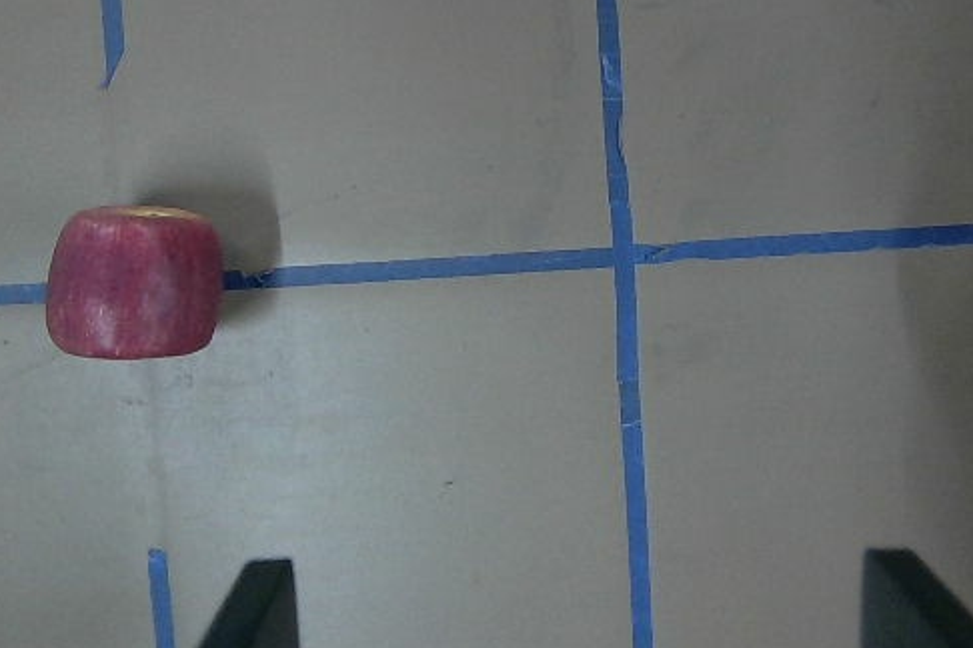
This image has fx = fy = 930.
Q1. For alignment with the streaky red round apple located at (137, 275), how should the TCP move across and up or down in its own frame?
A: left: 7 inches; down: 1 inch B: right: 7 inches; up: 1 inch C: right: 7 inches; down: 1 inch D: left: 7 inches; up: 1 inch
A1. D

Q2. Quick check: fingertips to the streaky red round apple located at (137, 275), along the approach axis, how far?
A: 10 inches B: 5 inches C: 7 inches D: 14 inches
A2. A

